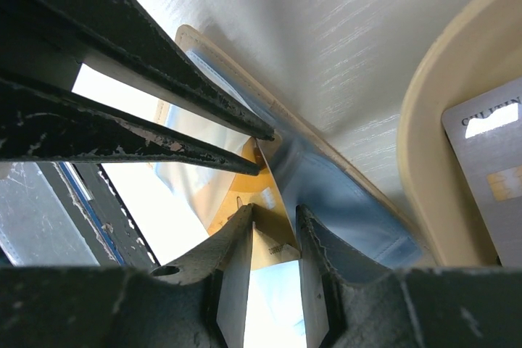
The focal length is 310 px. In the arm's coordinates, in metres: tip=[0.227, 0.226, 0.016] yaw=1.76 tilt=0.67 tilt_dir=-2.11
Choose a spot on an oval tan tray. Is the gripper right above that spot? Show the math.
Oval tan tray: pixel (506, 36)
Where the gripper would land: (274, 210)
Error right in the picture ≈ 0.072 m
Error up in the picture ≈ 0.078 m
Picture right, in the arm's axes = (cos(yaw), sin(yaw)) = (cos(1.76), sin(1.76)) = (-0.188, 0.982)
Picture up, in the arm's axes = (-sin(yaw), cos(yaw)) = (-0.982, -0.188)
Move = error right · picture right + error up · picture up = 0.072 · (-0.188, 0.982) + 0.078 · (-0.982, -0.188) = (-0.090, 0.056) m
Target = tip + move = (0.227, 0.226) + (-0.090, 0.056) = (0.137, 0.282) m
Distance to move = √((-0.090)² + 0.056²) = 0.106 m
Lined up (within 0.02 m)? 0.106 ≥ 0.02, so no
